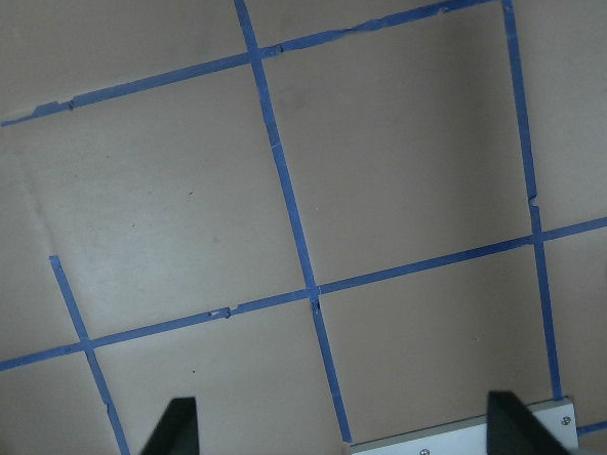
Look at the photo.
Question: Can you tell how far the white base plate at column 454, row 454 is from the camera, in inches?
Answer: ~21 inches

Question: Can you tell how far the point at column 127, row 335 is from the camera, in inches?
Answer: ~20 inches

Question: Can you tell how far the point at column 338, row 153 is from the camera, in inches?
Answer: ~18 inches

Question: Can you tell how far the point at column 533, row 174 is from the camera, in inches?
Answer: ~19 inches

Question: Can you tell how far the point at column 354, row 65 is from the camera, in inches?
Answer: ~18 inches

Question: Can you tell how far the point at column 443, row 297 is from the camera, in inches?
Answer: ~20 inches

